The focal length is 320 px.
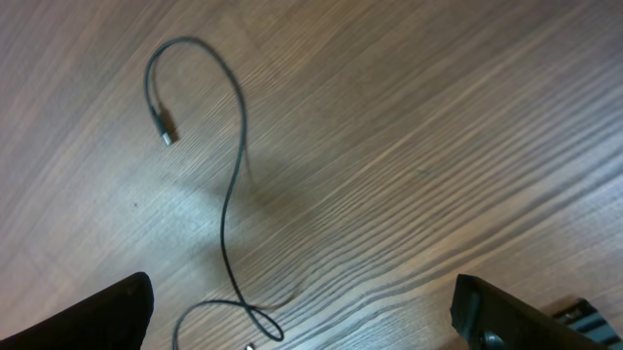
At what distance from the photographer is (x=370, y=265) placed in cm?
34.5

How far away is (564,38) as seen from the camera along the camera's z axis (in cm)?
26.4

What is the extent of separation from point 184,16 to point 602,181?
441mm

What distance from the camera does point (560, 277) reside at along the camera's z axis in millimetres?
300

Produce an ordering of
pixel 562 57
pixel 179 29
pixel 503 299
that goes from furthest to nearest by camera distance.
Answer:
pixel 179 29 > pixel 562 57 > pixel 503 299

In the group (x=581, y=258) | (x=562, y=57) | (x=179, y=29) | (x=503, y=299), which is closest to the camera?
(x=503, y=299)

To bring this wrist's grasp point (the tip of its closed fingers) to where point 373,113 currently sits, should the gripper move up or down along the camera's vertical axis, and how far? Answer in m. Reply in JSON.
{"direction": "up", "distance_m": 0.096}

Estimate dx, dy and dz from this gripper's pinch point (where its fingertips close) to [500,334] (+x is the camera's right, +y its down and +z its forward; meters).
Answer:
(0.047, 0.004, -0.019)

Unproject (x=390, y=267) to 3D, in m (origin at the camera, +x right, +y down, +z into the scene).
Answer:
(0.089, 0.101, 0.339)

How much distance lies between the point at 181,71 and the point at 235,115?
0.082 metres

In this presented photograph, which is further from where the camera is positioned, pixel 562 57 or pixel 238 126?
pixel 238 126

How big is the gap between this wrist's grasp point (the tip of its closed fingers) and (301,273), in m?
0.285

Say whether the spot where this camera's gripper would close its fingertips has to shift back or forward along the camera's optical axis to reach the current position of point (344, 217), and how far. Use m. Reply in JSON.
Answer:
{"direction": "forward", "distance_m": 0.247}

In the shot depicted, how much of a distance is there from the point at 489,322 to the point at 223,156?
32.5cm

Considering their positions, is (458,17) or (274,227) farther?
(274,227)

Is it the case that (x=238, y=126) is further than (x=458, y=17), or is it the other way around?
(x=238, y=126)

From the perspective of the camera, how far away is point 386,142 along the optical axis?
12.45 inches

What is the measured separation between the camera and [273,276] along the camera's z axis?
37.8 centimetres

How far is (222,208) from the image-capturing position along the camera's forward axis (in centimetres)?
37.8

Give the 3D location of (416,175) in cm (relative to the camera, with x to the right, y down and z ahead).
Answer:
(10.8, 0.1, 31.5)

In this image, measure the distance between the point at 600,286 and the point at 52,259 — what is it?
0.679 metres

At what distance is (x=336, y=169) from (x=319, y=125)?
0.161ft

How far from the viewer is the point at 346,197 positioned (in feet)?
1.106

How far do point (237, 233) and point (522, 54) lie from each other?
34.2cm

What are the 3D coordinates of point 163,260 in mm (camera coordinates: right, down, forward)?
(-192, 113, 415)

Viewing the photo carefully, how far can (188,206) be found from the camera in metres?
0.389

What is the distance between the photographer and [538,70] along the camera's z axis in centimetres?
27.3
